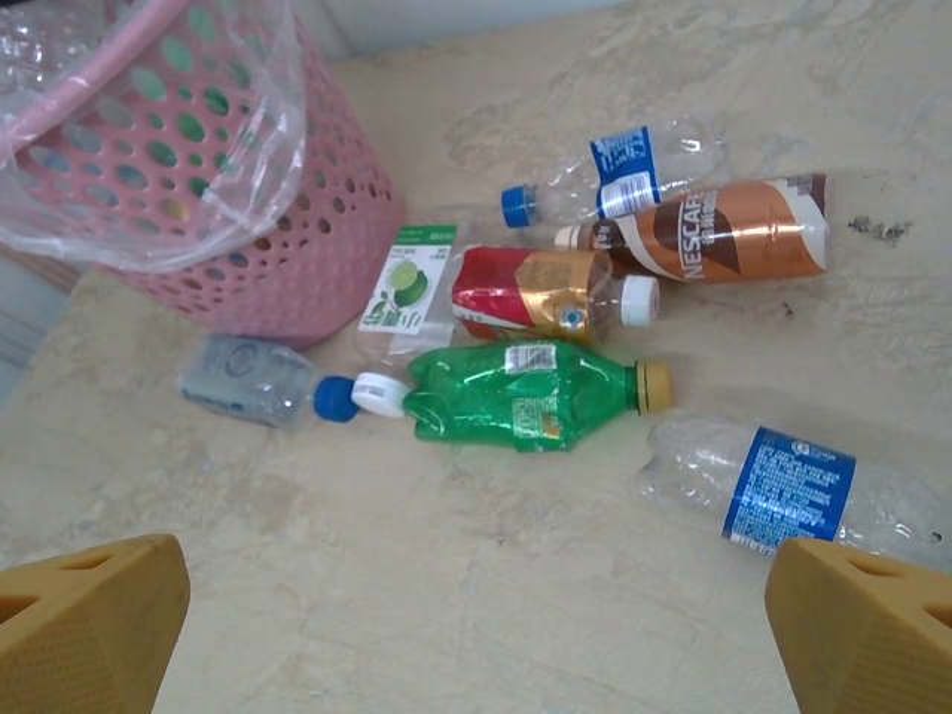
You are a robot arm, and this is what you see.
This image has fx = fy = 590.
### Is the list [the green bottle seen at (524, 394), the orange-brown bottle seen at (754, 229)] already sorted by image x from smallest to largest, with x growing rightward?
Yes.

### Coming at the green bottle seen at (524, 394) from the side opposite the orange-brown bottle seen at (754, 229): is that the left or right in the camera image?
Left.

